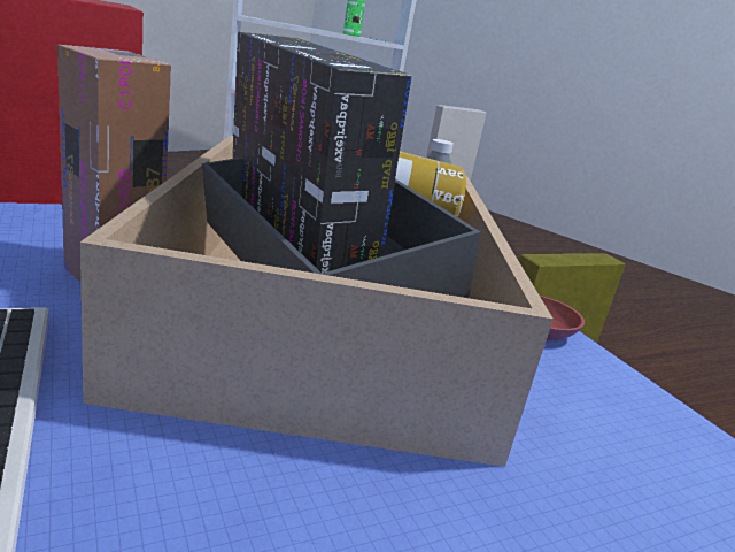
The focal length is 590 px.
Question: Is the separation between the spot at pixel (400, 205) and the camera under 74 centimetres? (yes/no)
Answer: Yes

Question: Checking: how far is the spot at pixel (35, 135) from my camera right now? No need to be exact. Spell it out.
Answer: One hundred eighty-eight centimetres

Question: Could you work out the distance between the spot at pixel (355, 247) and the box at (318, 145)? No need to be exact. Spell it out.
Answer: Eight centimetres

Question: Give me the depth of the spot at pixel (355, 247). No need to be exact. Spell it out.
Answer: Forty-six centimetres

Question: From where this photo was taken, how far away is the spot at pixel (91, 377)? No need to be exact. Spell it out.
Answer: Forty centimetres

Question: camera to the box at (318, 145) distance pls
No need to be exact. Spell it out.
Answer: Forty-two centimetres

